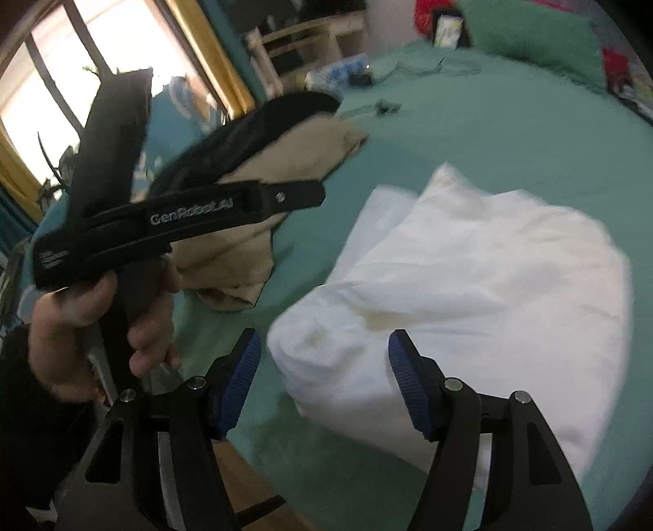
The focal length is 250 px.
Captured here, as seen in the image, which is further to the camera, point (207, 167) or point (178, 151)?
point (178, 151)

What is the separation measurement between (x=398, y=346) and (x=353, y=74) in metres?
0.678

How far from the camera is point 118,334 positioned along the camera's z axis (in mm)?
98

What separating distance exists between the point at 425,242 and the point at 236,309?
7.24 inches

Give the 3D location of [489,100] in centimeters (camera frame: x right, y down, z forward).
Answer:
(32.8, -33.7, 33.4)

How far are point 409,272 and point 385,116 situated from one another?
35.4 centimetres

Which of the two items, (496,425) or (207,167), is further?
(207,167)

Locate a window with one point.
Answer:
[61, 82]

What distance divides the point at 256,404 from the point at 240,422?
24mm

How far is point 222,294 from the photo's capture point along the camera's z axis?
0.817 ft

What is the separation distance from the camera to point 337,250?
0.243m

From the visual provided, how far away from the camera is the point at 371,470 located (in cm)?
12.9

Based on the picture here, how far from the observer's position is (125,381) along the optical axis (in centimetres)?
10.0

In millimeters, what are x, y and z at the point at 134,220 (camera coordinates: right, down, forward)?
(-68, -18, 70)

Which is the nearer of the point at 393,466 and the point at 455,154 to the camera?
the point at 393,466

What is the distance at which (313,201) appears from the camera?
0.475 ft

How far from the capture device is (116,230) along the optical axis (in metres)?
0.067

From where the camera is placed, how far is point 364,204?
267 mm
